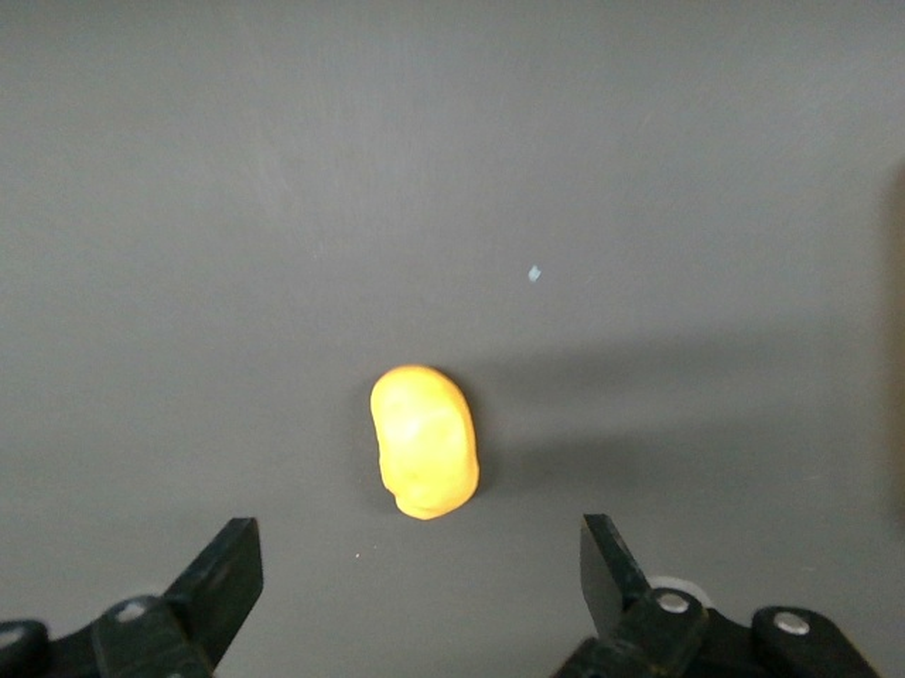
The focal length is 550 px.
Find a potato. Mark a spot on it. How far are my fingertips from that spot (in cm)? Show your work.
Where the fingertips would meet: pixel (422, 552), depth: about 16.4 cm
Potato: pixel (424, 442), depth: about 30.6 cm
Forward = object depth - fingertip depth = 30.6 - 16.4 = 14.2 cm
Right of the fingertips: about -0.8 cm
Down from the fingertips: about -0.8 cm
Distance = sqrt(forward^2 + right^2 + down^2) = sqrt(14.2^2 + (-0.8)^2 + (-0.8)^2) = 14.2 cm
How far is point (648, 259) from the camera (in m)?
0.333
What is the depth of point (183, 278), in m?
0.342
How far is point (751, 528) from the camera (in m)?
0.353
